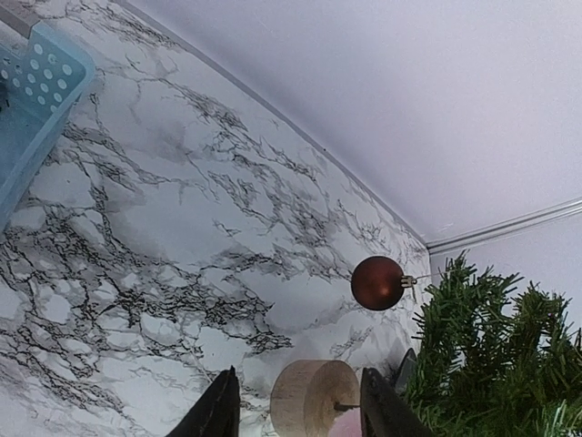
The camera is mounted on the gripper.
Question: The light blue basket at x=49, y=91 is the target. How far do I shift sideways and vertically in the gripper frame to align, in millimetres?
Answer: left by 190 mm, then up by 110 mm

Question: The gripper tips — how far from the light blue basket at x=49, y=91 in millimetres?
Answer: 255 mm

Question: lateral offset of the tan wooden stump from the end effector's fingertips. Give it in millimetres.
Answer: right by 12 mm

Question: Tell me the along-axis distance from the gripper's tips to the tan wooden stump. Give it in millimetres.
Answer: 122 mm

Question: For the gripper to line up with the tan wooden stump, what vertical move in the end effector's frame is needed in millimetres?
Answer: down by 174 mm

